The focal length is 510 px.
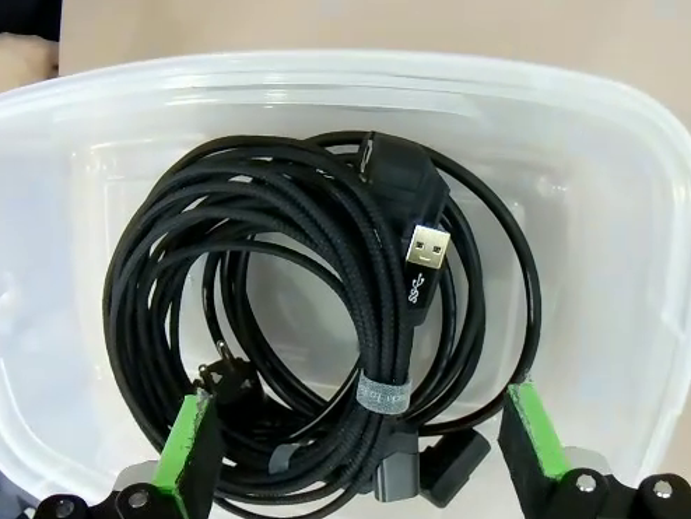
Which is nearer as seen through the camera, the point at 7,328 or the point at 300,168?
the point at 300,168

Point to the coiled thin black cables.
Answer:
(295, 336)

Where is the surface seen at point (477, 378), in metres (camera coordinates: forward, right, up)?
(0.253, 0.069, -0.062)

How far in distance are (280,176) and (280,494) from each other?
0.459 ft

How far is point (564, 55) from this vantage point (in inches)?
8.18

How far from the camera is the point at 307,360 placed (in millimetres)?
278

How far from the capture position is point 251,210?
201 mm

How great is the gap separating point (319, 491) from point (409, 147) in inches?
5.84

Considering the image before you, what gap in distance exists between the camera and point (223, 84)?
0.467 ft

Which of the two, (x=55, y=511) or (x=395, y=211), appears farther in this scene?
(x=395, y=211)

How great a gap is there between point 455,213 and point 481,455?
117 mm

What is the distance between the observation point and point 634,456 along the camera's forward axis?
0.131 metres

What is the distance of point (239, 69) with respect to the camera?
0.137m

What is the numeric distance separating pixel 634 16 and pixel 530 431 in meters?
0.198

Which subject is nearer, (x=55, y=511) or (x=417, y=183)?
(x=55, y=511)

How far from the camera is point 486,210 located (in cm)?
23.1

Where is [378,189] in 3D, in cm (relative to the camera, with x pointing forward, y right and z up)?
(18.4, 1.2, 2.6)

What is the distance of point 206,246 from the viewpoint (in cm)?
21.3

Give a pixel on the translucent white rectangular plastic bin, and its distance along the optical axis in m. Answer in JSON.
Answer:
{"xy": [616, 126], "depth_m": 0.115}
